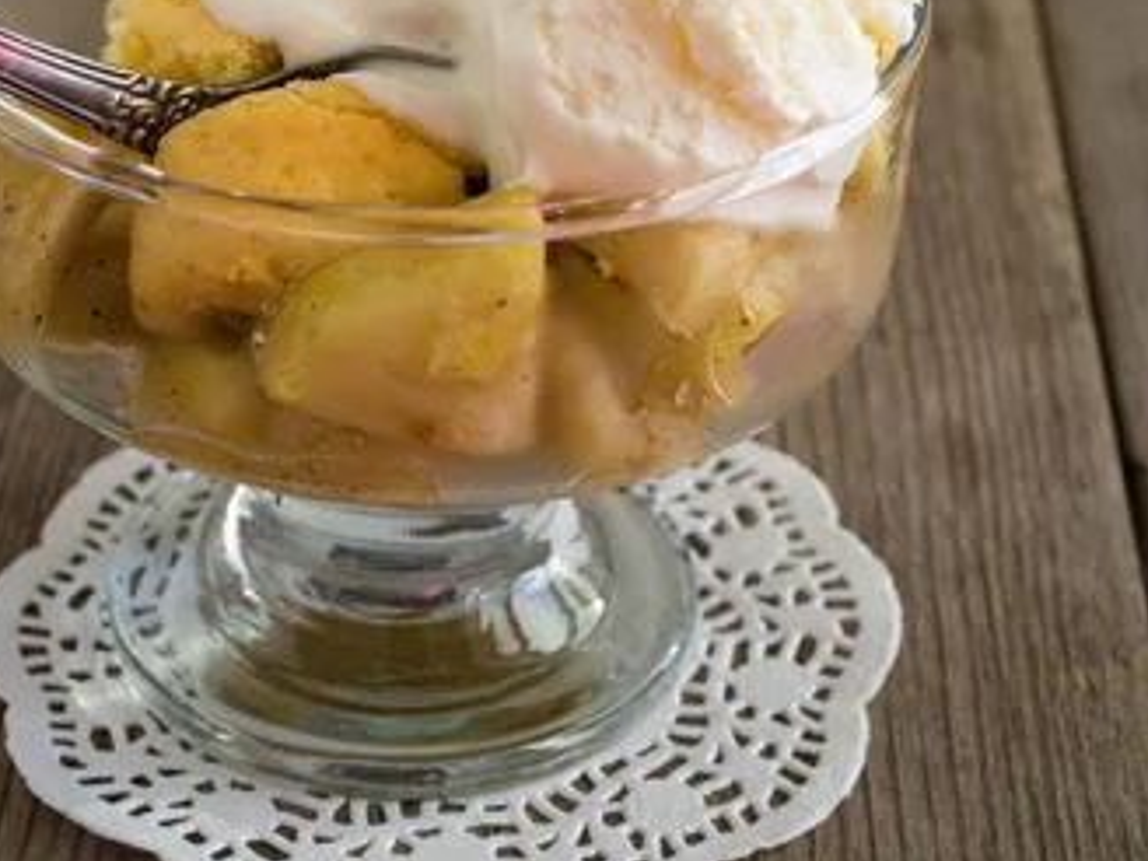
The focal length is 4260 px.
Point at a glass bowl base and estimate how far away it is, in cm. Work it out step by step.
Position in the image: (404, 635)
Endpoints: (110, 614), (691, 649)
Span in the image = √((691 - 110)² + (649 - 614)²) = 582 px
Actual span ≈ 6.6 cm
Depth = focal length · actual span / span in the image = 4260 · 6.6 / 582 = 48.3 cm
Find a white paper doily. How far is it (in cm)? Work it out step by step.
Position in the image: (484, 848)
Endpoints: (15, 764), (862, 708)
Span in the image = √((862 - 15)² + (764 - 708)²) = 849 px
Actual span ≈ 9.2 cm
Depth = focal length · actual span / span in the image = 4260 · 9.2 / 849 = 46.2 cm
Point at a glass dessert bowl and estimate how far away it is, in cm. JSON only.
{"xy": [383, 302], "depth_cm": 42.1}
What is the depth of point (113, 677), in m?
0.475
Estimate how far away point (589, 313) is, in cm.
42.9
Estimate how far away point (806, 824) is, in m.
0.454
